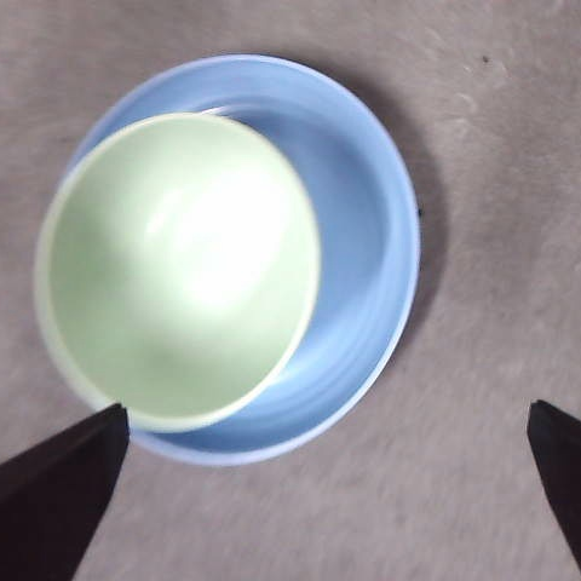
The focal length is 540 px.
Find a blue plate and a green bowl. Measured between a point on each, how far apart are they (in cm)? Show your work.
Blue plate: pixel (338, 145), depth ≈ 29.3 cm
Green bowl: pixel (179, 251), depth ≈ 28.5 cm
Offset in the image plane ≈ 10.1 cm
Depth offset = 29.3 - 28.5 = 0.8 cm
Straight-line distance = √(offset in the image plane² + depth offset²) = √(10.1² + 0.8²) = 10.1 cm
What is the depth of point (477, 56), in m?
0.284
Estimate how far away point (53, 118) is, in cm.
34.2
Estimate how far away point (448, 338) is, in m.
0.274
